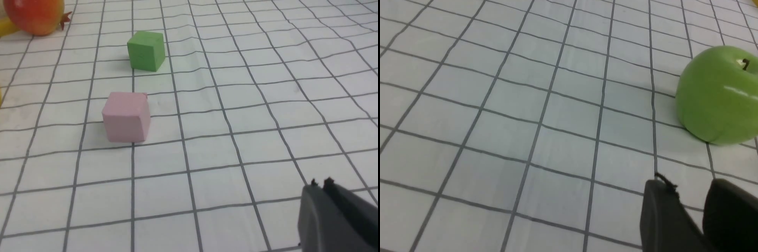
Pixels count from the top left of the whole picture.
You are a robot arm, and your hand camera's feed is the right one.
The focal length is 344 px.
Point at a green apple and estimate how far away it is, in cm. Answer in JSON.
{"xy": [727, 94], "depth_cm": 25.8}
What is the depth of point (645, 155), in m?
0.271
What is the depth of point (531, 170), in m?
0.240
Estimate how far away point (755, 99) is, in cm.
25.4
